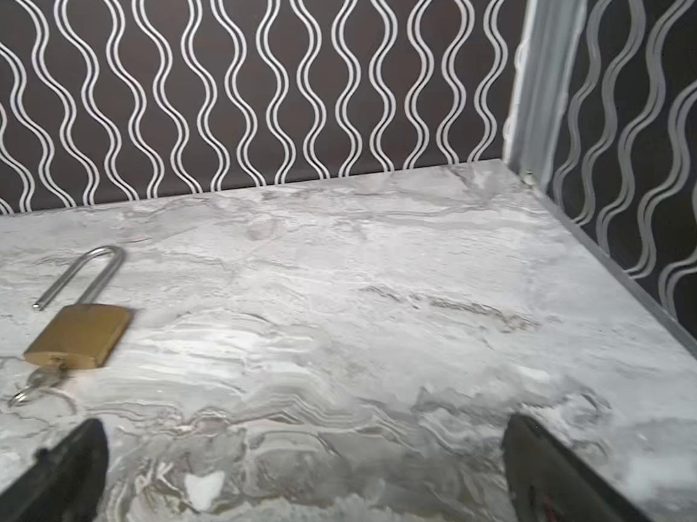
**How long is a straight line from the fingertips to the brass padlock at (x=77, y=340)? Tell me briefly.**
The gap is 26 centimeters.

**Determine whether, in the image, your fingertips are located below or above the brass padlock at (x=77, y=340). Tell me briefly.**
The fingertips appear below the brass padlock at (x=77, y=340) in the image.

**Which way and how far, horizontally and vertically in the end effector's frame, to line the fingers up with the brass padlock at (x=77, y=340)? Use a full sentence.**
It's 16 centimeters to the left and 12 centimeters down in the gripper's frame.

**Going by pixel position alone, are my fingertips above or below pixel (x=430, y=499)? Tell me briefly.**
The fingertips appear above pixel (x=430, y=499) in the picture.

